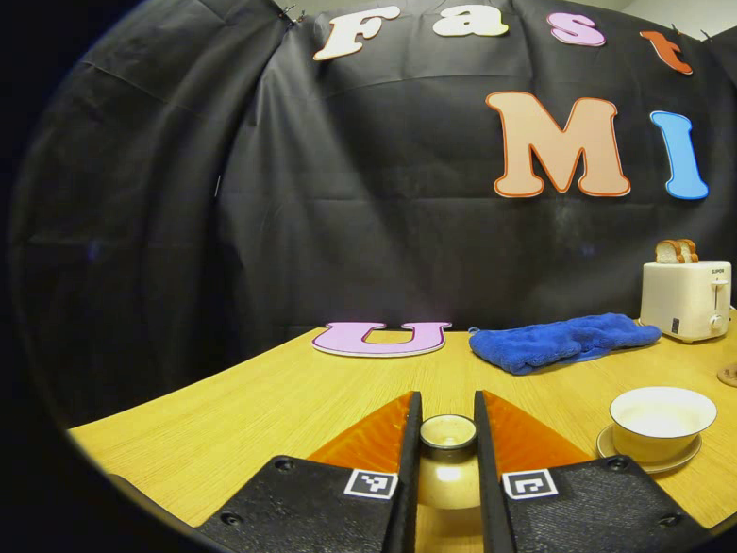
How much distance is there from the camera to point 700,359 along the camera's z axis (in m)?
0.23

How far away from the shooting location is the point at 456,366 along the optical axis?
44.2 centimetres

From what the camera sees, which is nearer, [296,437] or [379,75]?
[296,437]

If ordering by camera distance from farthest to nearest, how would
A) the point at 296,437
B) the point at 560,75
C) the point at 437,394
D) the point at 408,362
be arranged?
1. the point at 560,75
2. the point at 408,362
3. the point at 437,394
4. the point at 296,437

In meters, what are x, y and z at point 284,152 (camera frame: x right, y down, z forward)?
(-0.271, -0.401, 0.807)

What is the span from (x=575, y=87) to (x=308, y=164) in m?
0.81

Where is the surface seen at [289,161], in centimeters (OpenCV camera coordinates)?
(-24.9, -36.4, 80.5)

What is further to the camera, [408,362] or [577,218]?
[577,218]

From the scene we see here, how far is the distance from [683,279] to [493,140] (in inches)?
23.05

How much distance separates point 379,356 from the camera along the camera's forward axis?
1.687 ft

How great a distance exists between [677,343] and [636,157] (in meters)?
0.58

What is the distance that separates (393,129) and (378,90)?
0.573 feet

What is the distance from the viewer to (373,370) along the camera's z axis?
1.472ft

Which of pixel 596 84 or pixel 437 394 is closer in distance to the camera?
pixel 437 394

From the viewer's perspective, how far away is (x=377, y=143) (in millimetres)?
749

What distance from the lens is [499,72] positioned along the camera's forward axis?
23.97 inches

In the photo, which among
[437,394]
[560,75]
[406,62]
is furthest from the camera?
[406,62]

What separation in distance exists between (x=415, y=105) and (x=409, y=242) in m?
0.44

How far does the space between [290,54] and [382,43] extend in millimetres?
345

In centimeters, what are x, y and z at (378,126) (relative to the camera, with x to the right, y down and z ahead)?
(0.5, -46.4, 74.4)

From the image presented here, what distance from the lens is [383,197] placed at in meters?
0.76

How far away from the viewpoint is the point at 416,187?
72.6cm

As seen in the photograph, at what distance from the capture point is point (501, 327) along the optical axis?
0.69m
